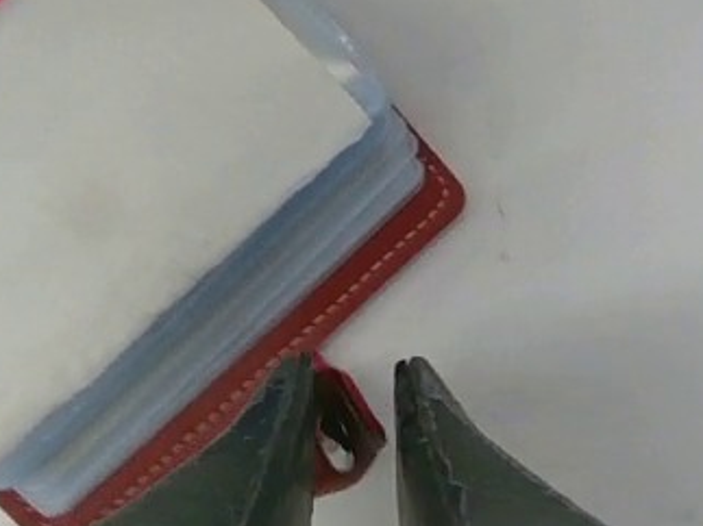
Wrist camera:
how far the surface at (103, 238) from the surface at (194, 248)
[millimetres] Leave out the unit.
14
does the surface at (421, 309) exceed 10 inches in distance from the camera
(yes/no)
No
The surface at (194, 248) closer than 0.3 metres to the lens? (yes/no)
Yes
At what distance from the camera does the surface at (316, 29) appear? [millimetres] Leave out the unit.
150
